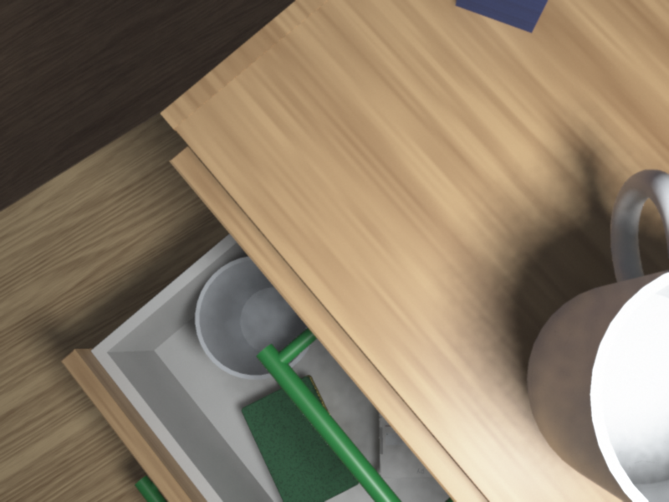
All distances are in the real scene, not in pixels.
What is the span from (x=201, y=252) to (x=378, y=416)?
20.6 cm

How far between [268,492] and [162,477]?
0.14 m

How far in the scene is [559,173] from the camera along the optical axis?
0.30 metres

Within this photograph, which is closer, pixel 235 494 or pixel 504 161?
pixel 504 161

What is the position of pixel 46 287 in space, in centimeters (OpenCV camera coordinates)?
(-25.4, 3.2, 60.7)

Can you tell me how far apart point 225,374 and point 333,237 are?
0.31 meters

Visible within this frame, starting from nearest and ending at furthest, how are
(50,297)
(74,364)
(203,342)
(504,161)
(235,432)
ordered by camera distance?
(504,161) → (74,364) → (203,342) → (235,432) → (50,297)

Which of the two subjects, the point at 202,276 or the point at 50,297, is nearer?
the point at 202,276

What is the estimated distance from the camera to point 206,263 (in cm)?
48.2

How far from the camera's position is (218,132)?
308 millimetres

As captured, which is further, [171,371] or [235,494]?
[171,371]

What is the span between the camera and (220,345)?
1.692ft

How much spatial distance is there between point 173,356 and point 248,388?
2.73 inches

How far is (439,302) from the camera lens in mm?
292

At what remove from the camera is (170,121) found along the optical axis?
0.31 m

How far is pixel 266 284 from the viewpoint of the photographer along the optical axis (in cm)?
56.5

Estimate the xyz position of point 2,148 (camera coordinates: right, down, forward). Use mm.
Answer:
(-756, -234, 1570)

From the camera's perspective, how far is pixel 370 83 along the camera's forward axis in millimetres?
307

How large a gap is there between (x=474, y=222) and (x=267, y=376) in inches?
9.47

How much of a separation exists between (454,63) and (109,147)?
1.330 ft

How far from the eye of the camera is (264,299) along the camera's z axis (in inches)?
22.71

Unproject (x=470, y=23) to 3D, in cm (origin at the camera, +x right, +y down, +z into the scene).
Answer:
(6.1, -10.2, 30.7)

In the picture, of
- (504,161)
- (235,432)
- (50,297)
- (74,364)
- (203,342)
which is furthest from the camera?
(50,297)
